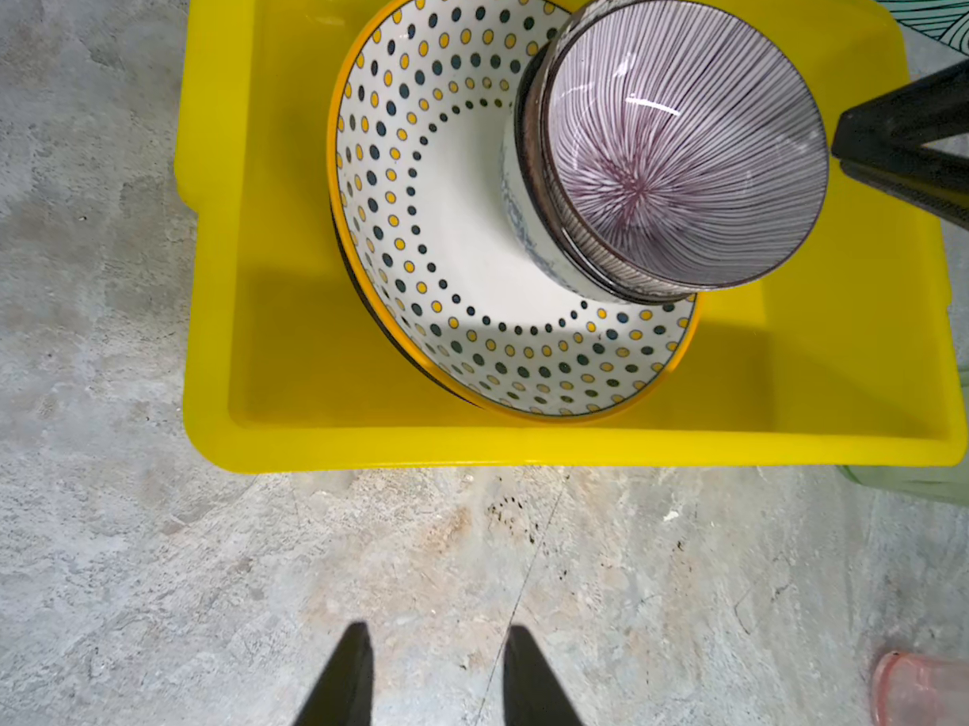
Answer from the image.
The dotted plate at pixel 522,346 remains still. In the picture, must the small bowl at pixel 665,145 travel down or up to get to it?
Down.
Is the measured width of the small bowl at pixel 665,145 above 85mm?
Yes.
